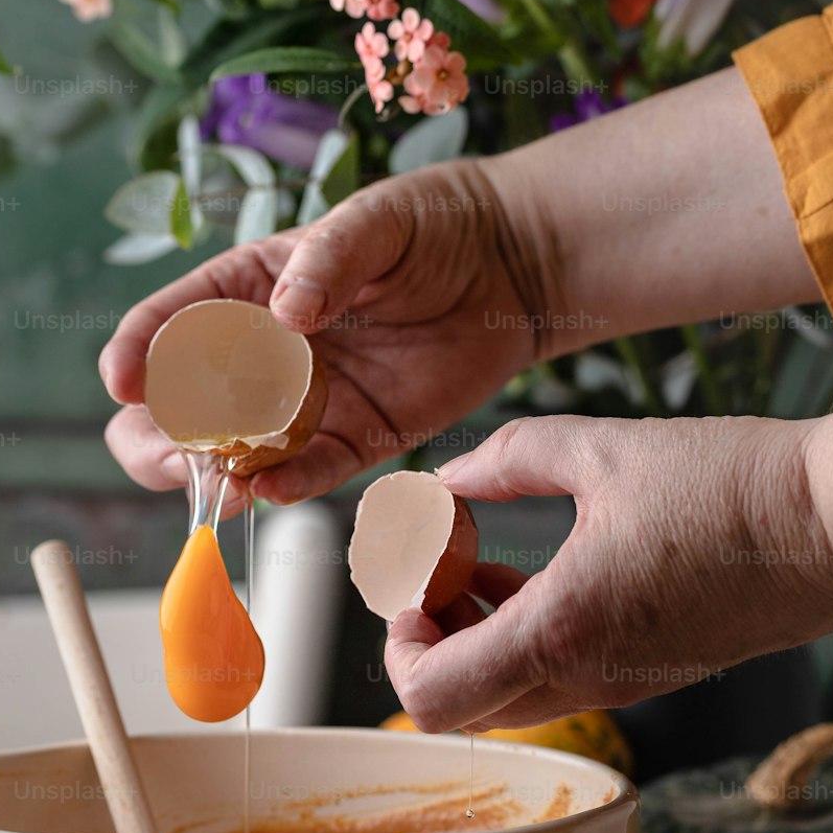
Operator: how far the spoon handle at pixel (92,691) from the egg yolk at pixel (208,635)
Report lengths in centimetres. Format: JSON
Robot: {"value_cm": 3.4}
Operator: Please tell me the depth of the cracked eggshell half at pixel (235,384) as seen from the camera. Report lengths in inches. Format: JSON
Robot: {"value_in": 24.7}
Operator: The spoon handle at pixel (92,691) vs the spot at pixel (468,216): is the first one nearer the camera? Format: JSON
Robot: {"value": true}
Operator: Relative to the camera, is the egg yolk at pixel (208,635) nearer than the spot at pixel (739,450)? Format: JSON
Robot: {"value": false}
